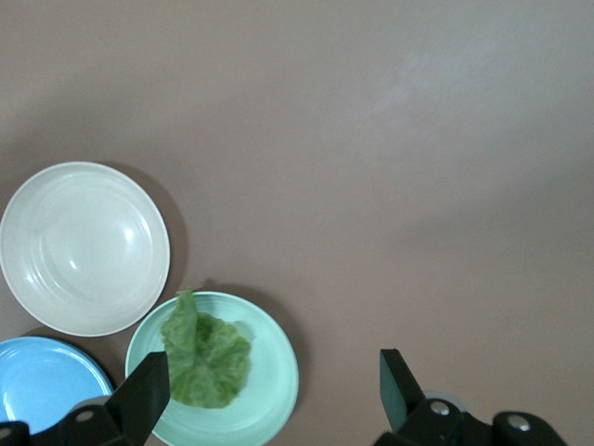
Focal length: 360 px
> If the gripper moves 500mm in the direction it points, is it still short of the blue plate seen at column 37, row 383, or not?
nope
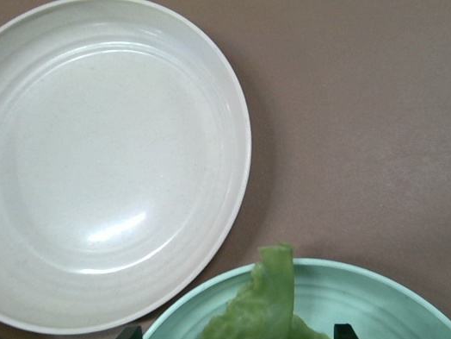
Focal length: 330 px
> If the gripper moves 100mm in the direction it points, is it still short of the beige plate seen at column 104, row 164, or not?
nope
